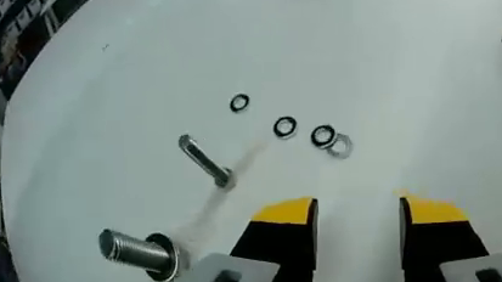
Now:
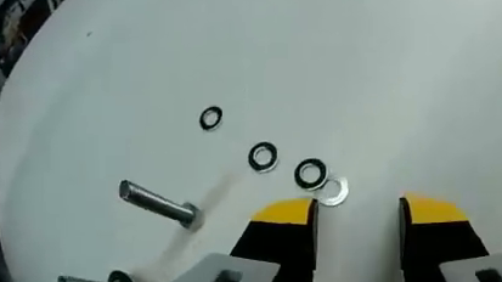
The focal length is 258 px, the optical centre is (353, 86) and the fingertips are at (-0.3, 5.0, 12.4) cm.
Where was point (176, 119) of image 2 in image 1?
[207, 107]
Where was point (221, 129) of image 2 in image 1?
[249, 111]
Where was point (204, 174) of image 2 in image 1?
[236, 145]
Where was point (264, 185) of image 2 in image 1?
[285, 149]
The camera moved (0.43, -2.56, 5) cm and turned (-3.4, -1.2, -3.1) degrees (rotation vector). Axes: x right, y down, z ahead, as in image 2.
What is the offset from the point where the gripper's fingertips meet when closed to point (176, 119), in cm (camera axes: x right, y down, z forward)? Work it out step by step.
In image 1: (207, 107)
Lens distortion: too large to triangulate
Estimated depth ≈ 15.9 cm
Right of the camera ≈ -13.3 cm
Down from the camera ≈ 2.5 cm
From the fingertips = (right, down, depth) − fingertips = (-13.3, 2.5, 15.9) − (-0.3, 5.0, 12.4) = (-13.0, -2.5, 3.5) cm
If I closed now, would that point be between the fingertips? no
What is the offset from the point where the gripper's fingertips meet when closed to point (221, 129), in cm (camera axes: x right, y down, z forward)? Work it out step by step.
In image 1: (249, 111)
Lens distortion: too large to triangulate
Estimated depth ≈ 15.6 cm
Right of the camera ≈ -8.9 cm
Down from the camera ≈ 2.9 cm
From the fingertips = (right, down, depth) − fingertips = (-8.9, 2.9, 15.6) − (-0.3, 5.0, 12.4) = (-8.6, -2.1, 3.2) cm
If I closed now, would that point be between the fingertips? no
